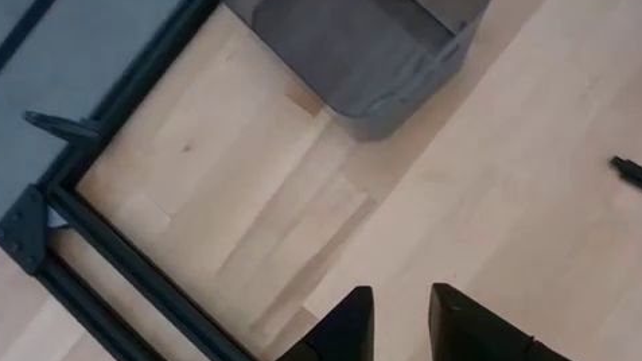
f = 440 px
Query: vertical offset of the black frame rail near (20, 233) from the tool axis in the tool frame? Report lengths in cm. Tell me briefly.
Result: Go 7.5cm down.
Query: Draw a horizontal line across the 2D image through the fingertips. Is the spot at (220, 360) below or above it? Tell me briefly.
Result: The spot at (220, 360) appears below the fingertips in the 2D image.
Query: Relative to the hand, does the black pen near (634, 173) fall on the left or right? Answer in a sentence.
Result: To reach the black pen near (634, 173), the hand has to go right.
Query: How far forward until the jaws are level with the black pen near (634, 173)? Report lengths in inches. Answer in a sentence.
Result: The approach-axis offset between the TCP and the black pen near (634, 173) is 8.9in.
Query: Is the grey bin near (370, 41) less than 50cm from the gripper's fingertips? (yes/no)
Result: yes
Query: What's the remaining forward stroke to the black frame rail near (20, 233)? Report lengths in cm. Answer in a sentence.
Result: In the gripper's forward direction, the gap from the tips to the black frame rail near (20, 233) measures 25.9cm.
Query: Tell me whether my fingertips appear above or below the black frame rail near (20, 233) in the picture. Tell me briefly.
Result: In the picture, the fingertips are below the black frame rail near (20, 233).
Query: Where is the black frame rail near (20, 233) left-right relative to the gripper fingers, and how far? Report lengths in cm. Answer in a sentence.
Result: In the left-right direction, the black frame rail near (20, 233) is displaced from the claw by 30.3cm left.
